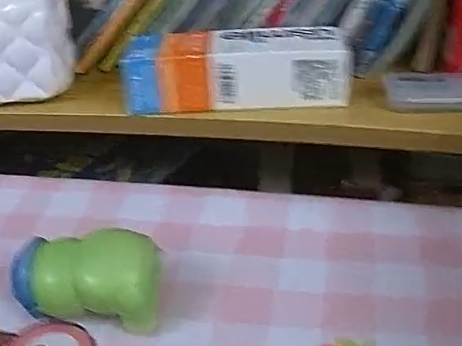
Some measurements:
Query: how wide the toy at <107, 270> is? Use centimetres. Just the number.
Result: 4.2
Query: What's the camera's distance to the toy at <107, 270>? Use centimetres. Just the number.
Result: 28.2
